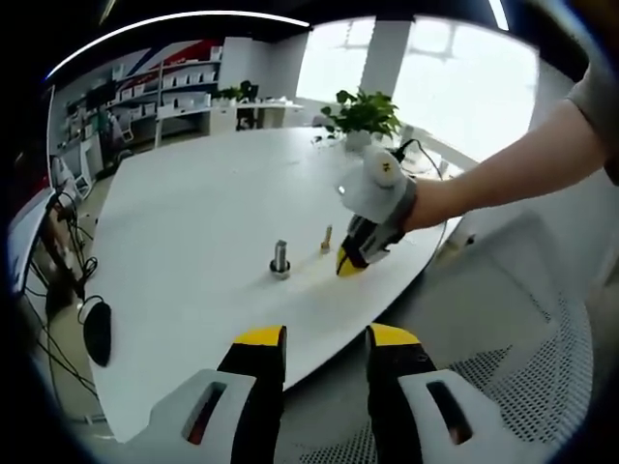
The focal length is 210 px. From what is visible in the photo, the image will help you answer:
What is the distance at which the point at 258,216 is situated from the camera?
46.5 centimetres

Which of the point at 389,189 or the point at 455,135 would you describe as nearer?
the point at 389,189

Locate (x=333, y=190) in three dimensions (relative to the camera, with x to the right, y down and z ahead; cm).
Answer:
(3.6, -14.1, 62.6)

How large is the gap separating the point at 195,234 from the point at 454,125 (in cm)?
332.9

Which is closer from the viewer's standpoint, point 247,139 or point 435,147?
point 247,139

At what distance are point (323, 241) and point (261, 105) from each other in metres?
3.421

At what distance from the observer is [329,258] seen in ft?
1.310

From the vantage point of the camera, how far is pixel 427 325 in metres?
0.310

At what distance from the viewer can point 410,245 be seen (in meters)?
0.480

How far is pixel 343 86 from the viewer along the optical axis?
3443 millimetres

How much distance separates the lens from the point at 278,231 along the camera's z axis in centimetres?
43.6

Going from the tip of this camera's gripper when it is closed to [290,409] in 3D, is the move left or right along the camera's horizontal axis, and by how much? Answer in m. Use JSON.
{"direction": "left", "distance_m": 0.037}

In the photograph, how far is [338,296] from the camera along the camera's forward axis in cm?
33.5

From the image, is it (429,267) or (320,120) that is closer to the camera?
(429,267)

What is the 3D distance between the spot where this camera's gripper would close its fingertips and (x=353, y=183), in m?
0.145

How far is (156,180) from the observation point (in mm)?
535

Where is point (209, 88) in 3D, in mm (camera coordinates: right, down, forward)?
(-3047, -4013, 3867)

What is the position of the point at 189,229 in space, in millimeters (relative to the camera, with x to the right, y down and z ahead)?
(-296, -15, 391)

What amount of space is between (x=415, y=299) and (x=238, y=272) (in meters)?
0.333

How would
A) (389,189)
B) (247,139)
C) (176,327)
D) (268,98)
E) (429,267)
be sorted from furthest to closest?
(268,98) > (247,139) > (429,267) > (176,327) > (389,189)

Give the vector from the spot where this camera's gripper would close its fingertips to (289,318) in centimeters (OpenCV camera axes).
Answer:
(-4.5, 7.3, 16.4)

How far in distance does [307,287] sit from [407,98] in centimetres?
355.8

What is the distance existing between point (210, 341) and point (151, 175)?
27.69 inches

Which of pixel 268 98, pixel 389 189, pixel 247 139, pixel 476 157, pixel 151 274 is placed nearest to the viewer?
pixel 389 189

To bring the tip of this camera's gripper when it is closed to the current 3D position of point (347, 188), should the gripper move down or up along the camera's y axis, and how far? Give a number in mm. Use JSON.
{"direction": "up", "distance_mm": 104}

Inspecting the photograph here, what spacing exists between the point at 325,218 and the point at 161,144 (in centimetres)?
468.0

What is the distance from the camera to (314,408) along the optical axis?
194mm
